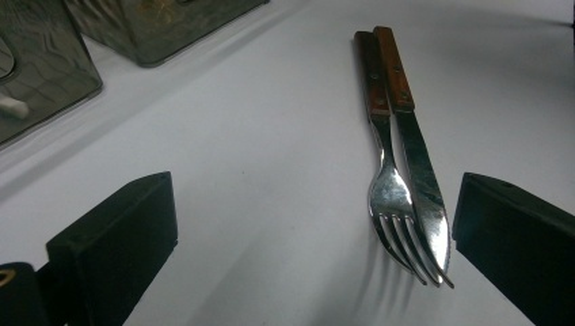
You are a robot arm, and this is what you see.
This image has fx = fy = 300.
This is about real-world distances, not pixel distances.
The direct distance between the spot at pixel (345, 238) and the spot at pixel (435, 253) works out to 41 mm.
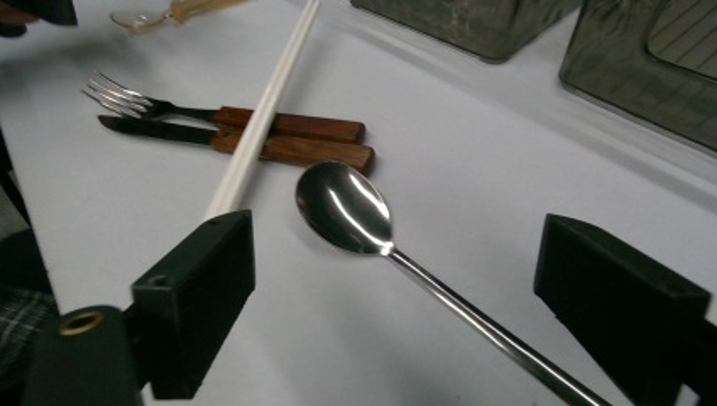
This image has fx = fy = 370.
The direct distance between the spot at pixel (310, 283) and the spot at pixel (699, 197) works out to 168 mm.
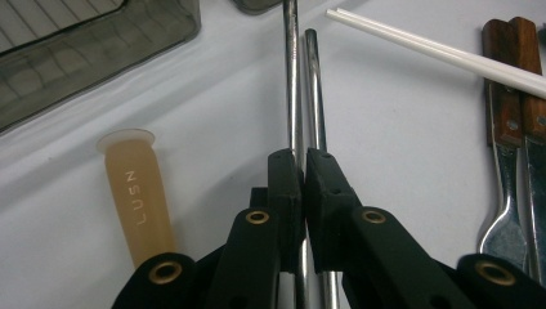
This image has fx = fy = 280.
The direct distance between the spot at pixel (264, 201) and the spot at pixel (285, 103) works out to 72 mm.
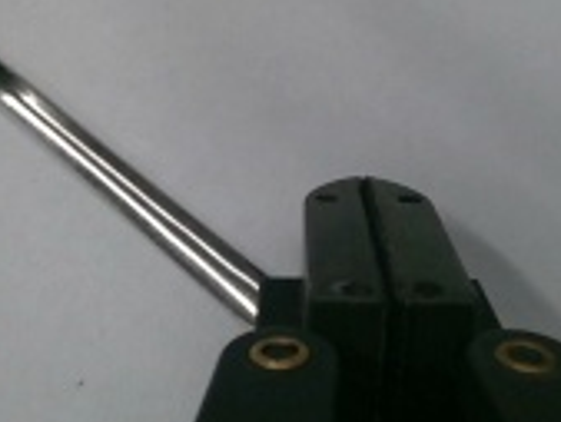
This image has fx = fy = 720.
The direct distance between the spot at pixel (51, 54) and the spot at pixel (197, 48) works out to 26 mm.
